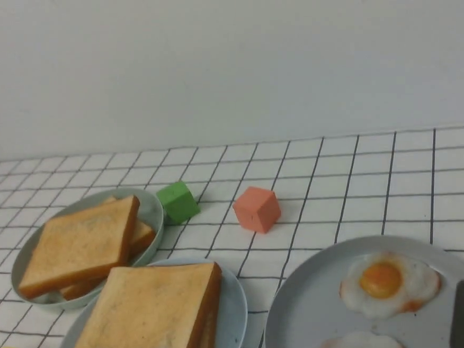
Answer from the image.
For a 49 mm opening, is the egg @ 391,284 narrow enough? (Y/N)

N

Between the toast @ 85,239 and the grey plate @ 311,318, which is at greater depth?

toast

